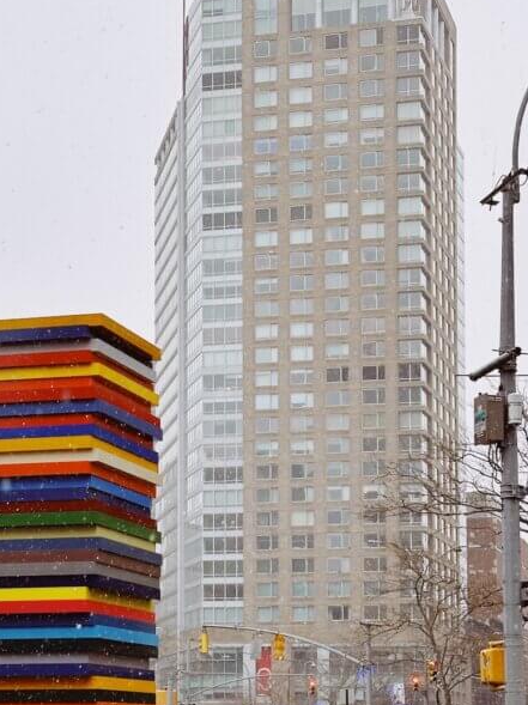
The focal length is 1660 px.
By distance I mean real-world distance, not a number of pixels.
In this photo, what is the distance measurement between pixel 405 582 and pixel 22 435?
45.3 meters

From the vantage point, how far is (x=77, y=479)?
17.7 meters

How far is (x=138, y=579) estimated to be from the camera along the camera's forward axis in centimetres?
1871

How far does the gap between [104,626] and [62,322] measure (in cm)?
334

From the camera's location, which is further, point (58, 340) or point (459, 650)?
point (459, 650)

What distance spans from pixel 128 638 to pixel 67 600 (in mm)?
1140

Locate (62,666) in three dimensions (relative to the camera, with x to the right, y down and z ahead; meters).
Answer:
(-2.12, 3.30, 17.42)

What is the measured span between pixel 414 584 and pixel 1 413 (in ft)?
136

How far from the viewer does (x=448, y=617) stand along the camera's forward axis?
257 ft

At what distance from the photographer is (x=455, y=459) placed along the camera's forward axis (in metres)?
45.0

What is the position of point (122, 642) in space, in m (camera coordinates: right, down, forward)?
(-1.55, 3.18, 18.16)

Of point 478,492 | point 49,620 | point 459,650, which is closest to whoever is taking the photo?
point 49,620

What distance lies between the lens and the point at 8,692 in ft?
57.4

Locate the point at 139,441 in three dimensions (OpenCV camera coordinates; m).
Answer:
(-1.44, 1.03, 19.18)

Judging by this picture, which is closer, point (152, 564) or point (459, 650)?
point (152, 564)

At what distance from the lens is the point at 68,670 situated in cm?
1737

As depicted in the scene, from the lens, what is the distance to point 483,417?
20.5 m

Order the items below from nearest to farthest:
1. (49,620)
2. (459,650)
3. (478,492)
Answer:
(49,620) → (478,492) → (459,650)

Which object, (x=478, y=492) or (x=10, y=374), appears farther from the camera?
(x=478, y=492)

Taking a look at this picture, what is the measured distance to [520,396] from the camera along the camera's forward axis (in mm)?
20869

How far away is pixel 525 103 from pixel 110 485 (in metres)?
8.24

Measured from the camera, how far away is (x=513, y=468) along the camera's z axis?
20469 millimetres

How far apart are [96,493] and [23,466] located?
873 mm
